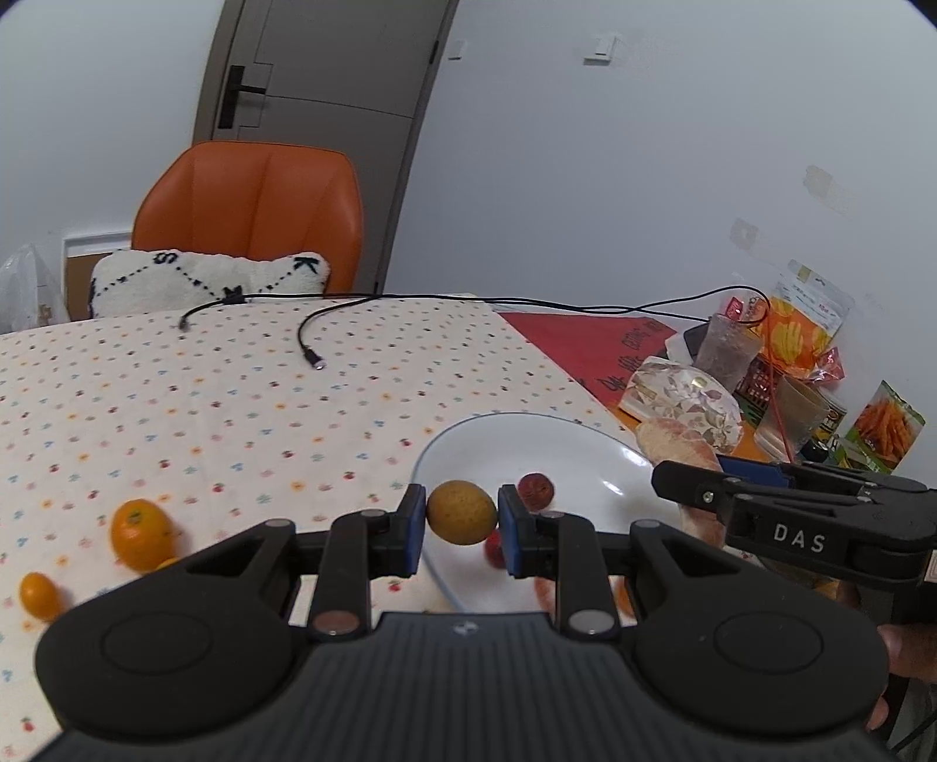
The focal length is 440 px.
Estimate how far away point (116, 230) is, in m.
1.101
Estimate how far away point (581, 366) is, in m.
0.535
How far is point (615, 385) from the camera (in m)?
0.518
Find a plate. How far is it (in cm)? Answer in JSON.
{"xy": [600, 477], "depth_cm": 31.7}
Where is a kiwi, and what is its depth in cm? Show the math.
Position in the image: (460, 509)
Opposite edges: (461, 480), (461, 544)
Size in the image = 544 − 480 = 64 px
Real size ≈ 2.3 cm
Distance = focal length × real size / size in the image = 440 × 2.3 / 64 = 15.8 cm
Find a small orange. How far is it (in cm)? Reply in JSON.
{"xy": [141, 530], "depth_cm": 16.2}
